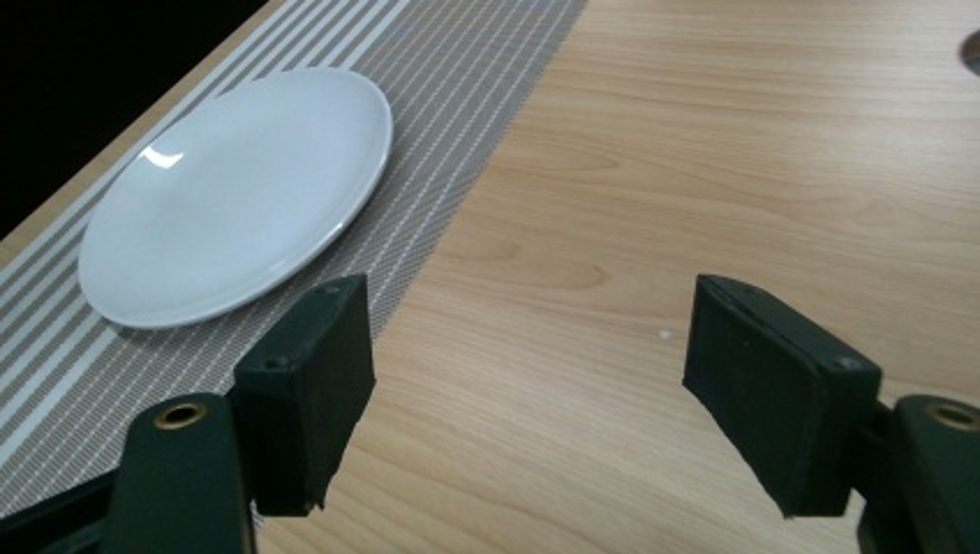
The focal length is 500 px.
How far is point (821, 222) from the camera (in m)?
0.197
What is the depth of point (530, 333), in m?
0.205
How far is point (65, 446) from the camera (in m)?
0.237
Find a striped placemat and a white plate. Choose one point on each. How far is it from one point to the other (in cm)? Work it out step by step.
Striped placemat: at (454, 54), depth ~ 33.8 cm
White plate: at (246, 188), depth ~ 31.6 cm
Difference across the image ~ 16.0 cm
Depth difference = 33.8 - 31.6 = 2.2 cm
Straight-line distance = sqrt(difference across the image**2 + depth difference**2) = sqrt(16.0**2 + 2.2**2) = 16.2 cm
